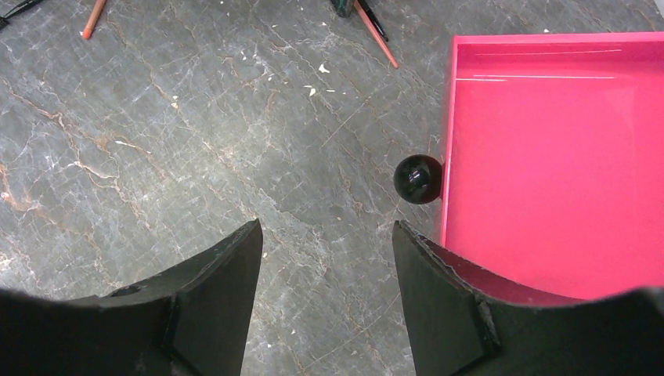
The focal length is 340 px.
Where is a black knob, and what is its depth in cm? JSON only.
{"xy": [418, 172], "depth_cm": 19.9}
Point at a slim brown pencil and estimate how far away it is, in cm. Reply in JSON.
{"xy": [91, 25], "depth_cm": 31.3}
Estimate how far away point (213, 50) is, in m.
0.321
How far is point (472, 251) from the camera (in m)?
0.209
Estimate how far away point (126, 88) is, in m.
0.312
